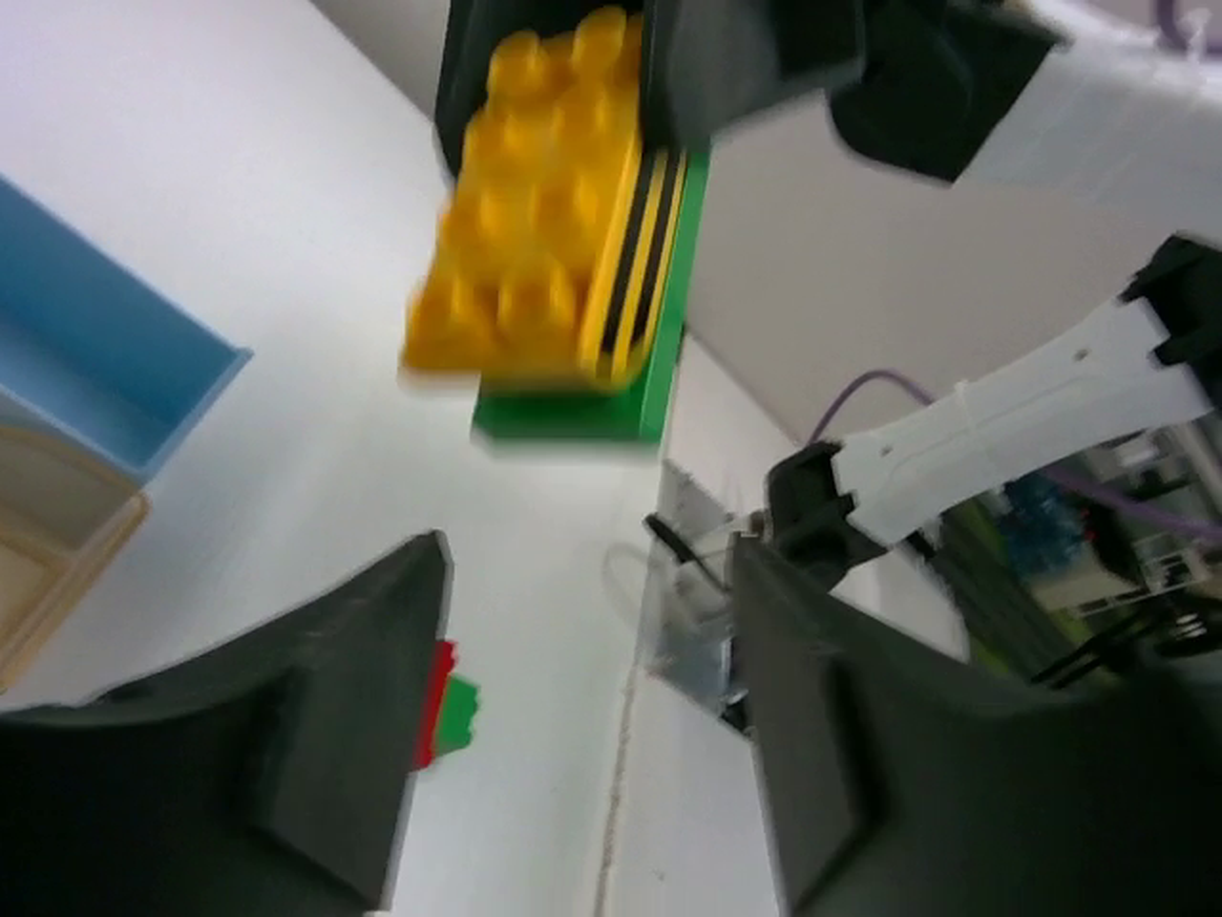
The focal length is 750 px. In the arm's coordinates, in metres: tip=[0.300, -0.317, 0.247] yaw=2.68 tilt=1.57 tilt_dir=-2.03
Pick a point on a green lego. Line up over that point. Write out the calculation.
Green lego: pixel (631, 415)
Where the gripper would land: (169, 810)
Offset right in the image ~ -0.022 m, ignoring height (the point only appears right of the landing spot because of the viewpoint)
Offset up in the image ~ -0.002 m
Image right, in the arm's axes = (cos(yaw), sin(yaw)) = (cos(2.68), sin(2.68)) = (-0.895, 0.445)
Image up, in the arm's axes = (-sin(yaw), cos(yaw)) = (-0.445, -0.895)
Move = offset right * image right + offset up * image up = -0.022 * (-0.895, 0.445) + (-0.002) * (-0.445, -0.895) = (0.021, -0.008) m
New position = tip + move = (0.300, -0.317) + (0.021, -0.008) = (0.321, -0.325) m
Distance to move = sqrt(0.021**2 + (-0.008)**2) = 0.022 m
Lined up before moving (within 0.02 m)? 0.022 >= 0.02, so no
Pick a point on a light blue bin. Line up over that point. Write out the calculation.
Light blue bin: pixel (107, 367)
Where the gripper would land: (169, 810)
Offset right in the image ~ -0.093 m
Offset up in the image ~ 0.159 m
Image right, in the arm's axes = (cos(yaw), sin(yaw)) = (cos(2.68), sin(2.68)) = (-0.895, 0.445)
Image up, in the arm's axes = (-sin(yaw), cos(yaw)) = (-0.445, -0.895)
Move = offset right * image right + offset up * image up = -0.093 * (-0.895, 0.445) + 0.159 * (-0.445, -0.895) = (0.012, -0.184) m
New position = tip + move = (0.300, -0.317) + (0.012, -0.184) = (0.312, -0.501) m
Distance to move = sqrt(0.012**2 + (-0.184)**2) = 0.184 m
Lined up before moving (within 0.02 m)? 0.184 >= 0.02, so no
